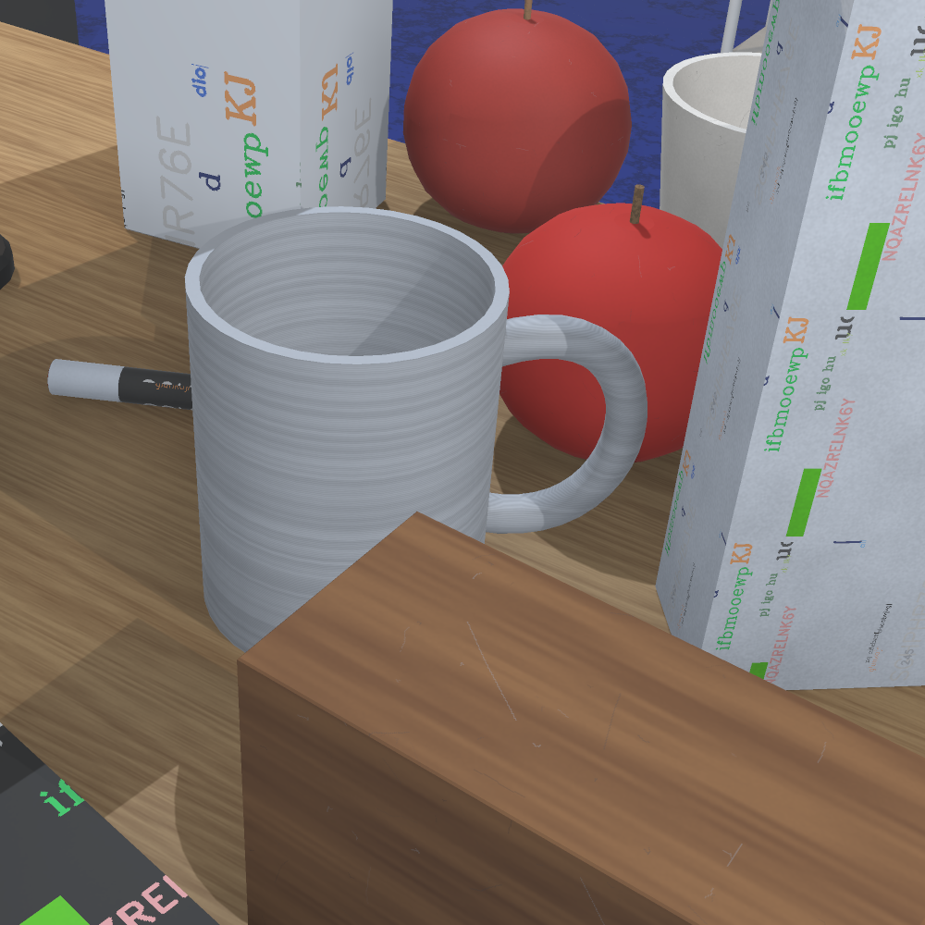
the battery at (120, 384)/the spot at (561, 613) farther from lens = battery at (120, 384)
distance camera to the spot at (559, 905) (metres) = 0.19
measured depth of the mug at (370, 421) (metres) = 0.27
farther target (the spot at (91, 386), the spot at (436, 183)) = spot at (436, 183)
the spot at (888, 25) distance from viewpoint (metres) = 0.23
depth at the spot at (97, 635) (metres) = 0.32
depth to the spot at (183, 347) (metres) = 0.43
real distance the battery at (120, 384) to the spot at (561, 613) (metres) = 0.21
